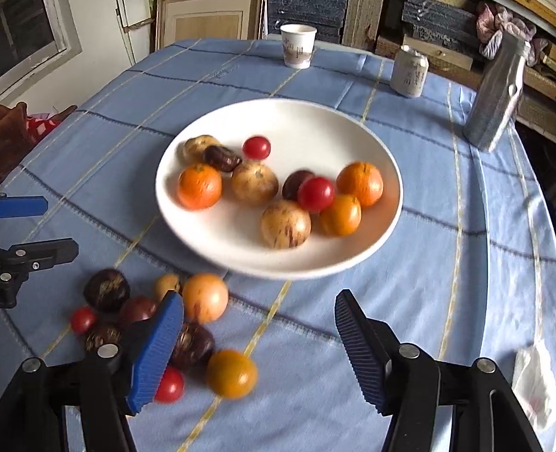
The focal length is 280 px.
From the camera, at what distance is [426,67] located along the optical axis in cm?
40.7

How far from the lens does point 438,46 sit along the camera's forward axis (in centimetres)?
94.5

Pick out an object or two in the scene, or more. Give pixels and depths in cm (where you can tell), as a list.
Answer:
- silvery textured bottle [492,96]
- smooth yellow-orange fruit [231,373]: 17.1 cm
- pale blue quilted cloth [467,277]: 24.5 cm
- shallow white oval ceramic plate [212,240]: 25.6 cm
- white paper cup [298,45]: 47.4 cm

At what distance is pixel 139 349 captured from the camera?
7.6cm

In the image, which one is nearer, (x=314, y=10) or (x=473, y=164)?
(x=473, y=164)

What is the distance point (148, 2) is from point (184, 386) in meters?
1.810

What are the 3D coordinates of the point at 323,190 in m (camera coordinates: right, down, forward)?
(0.038, -0.029, 0.232)

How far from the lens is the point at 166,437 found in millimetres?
158

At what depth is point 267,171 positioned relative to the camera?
276 millimetres

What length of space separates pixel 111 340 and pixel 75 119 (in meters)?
0.446

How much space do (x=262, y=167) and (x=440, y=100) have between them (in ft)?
1.467

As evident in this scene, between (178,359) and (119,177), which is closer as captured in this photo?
(178,359)

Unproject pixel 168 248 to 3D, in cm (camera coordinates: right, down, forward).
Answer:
(-10.7, 2.3, 26.6)

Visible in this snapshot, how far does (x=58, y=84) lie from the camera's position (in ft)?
3.016

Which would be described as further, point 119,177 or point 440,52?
point 440,52

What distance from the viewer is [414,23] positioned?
3.018 feet

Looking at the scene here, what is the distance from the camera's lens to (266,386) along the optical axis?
0.193m

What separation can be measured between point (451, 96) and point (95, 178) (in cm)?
67.6
